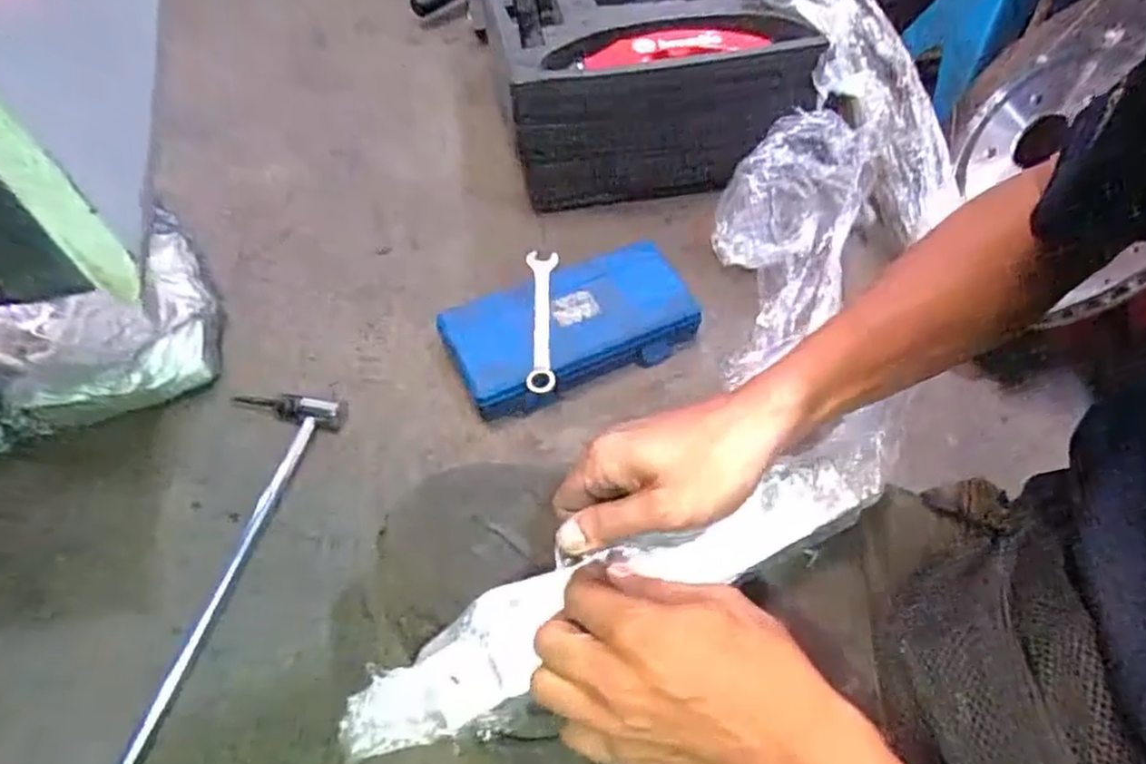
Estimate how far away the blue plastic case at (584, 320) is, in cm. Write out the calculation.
Opposite edges: (457, 372), (686, 283)
Real size ≈ 26.7 cm
Size in pixels = √((686 − 457)² + (372 − 283)²) = 246 px
Focal length ≈ 710 px
Depth = focal length × real size / size in pixels = 710 × 26.7 / 246 = 77.1 cm
